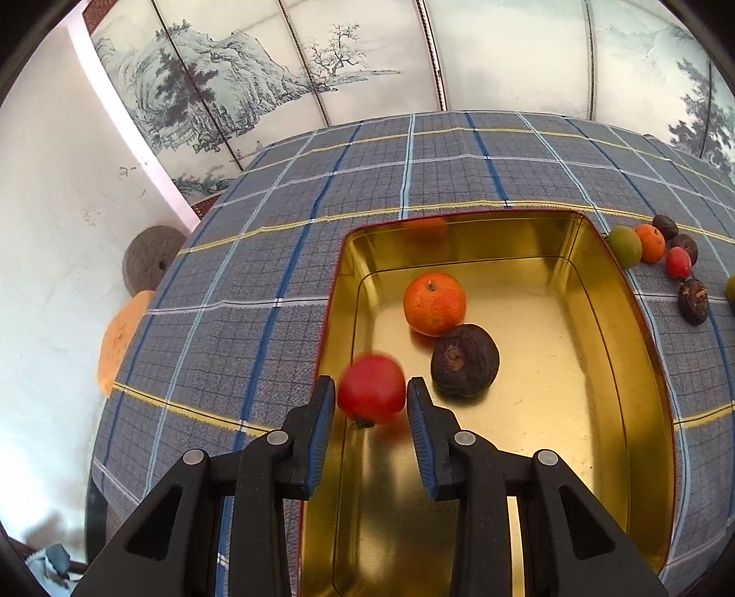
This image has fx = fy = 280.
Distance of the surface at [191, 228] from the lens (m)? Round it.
1.47

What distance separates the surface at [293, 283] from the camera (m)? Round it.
0.25

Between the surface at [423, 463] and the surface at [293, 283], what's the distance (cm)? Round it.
20

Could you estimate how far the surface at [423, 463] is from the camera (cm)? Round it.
8

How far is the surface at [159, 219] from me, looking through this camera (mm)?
1226

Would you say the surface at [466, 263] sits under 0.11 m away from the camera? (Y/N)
N

